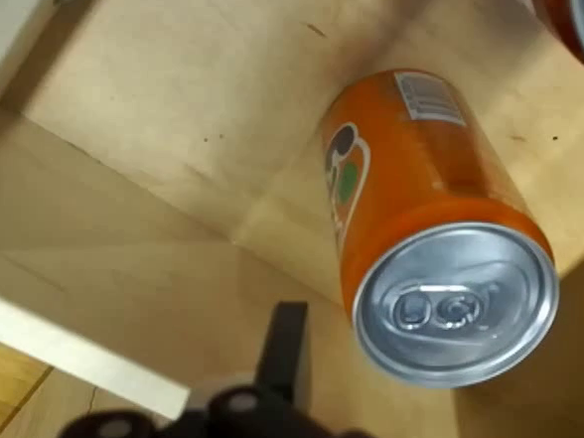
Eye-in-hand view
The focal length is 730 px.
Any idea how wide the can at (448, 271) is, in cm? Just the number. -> 5.0
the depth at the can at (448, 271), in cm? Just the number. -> 17.9
